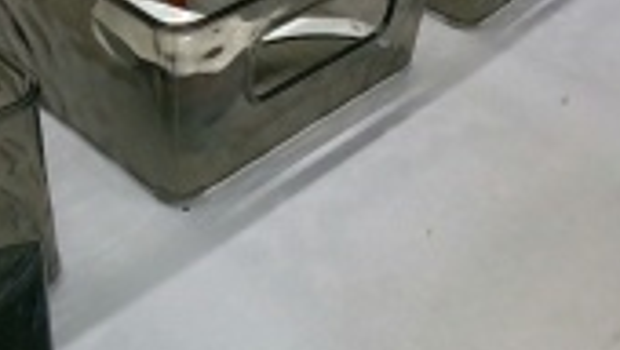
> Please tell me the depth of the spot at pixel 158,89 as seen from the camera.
259 mm.
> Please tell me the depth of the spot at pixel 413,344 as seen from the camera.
259 mm.
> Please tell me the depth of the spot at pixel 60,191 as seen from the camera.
293 mm.
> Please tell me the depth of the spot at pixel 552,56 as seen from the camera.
399 mm.
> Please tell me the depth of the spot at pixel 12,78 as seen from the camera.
223 mm.
